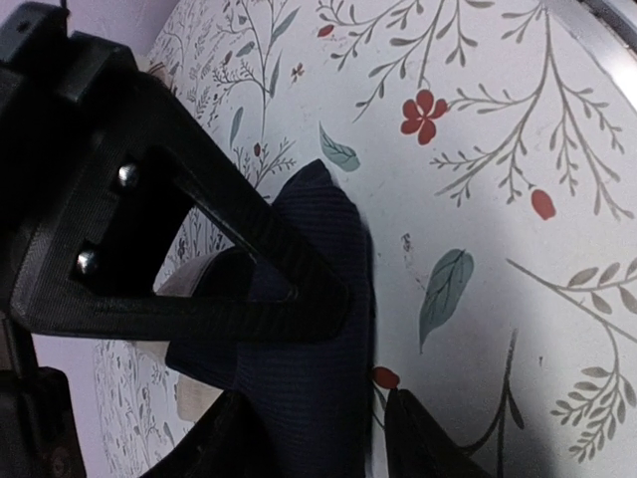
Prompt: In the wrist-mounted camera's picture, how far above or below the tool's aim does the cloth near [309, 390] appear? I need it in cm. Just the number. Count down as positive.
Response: -1.6

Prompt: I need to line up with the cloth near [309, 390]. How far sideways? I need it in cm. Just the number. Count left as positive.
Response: 0.2

